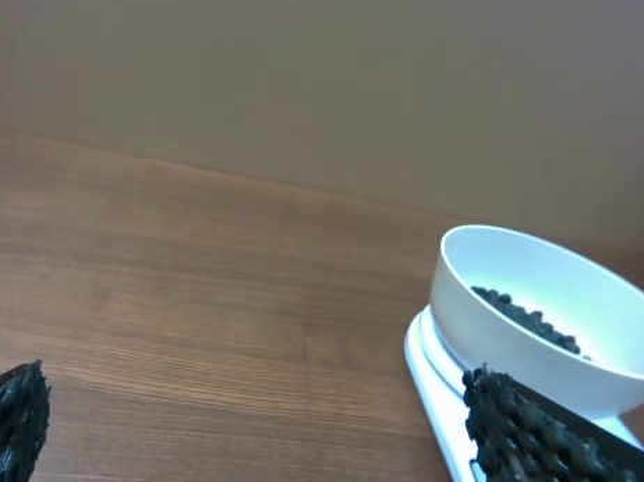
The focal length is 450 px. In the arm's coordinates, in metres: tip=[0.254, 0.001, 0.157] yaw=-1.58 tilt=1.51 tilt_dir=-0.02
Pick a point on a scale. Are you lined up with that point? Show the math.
Scale: pixel (437, 371)
Going straight down, the gripper lands: below the picture
Gap right in the picture ≈ 0.154 m
Gap up in the picture ≈ 0.169 m
Picture right, in the arm's axes = (cos(yaw), sin(yaw)) = (cos(-1.58), sin(-1.58)) = (-0.009, -1.000)
Picture up, in the arm's axes = (-sin(yaw), cos(yaw)) = (1.000, -0.009)
Move = gap right × picture right + gap up × picture up = 0.154 × (-0.009, -1.000) + 0.169 × (1.000, -0.009) = (0.168, -0.156) m
New position = tip + move = (0.254, 0.001) + (0.168, -0.156) = (0.422, -0.155) m
Distance to move = √(0.168² + (-0.156)²) = 0.229 m
Lined up (within 0.02 m)? 0.229 ≥ 0.02, so no
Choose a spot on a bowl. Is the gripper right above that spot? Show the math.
Bowl: pixel (637, 357)
Going straight down, the gripper lands: below the picture
Gap right in the picture ≈ 0.291 m
Gap up in the picture ≈ 0.169 m
Picture right, in the arm's axes = (cos(yaw), sin(yaw)) = (cos(-1.58), sin(-1.58)) = (-0.009, -1.000)
Picture up, in the arm's axes = (-sin(yaw), cos(yaw)) = (1.000, -0.009)
Move = gap right × picture right + gap up × picture up = 0.291 × (-0.009, -1.000) + 0.169 × (1.000, -0.009) = (0.166, -0.293) m
New position = tip + move = (0.254, 0.001) + (0.166, -0.293) = (0.420, -0.292) m
Distance to move = √(0.166² + (-0.293)²) = 0.337 m
Lined up (within 0.02 m)? 0.337 ≥ 0.02, so no
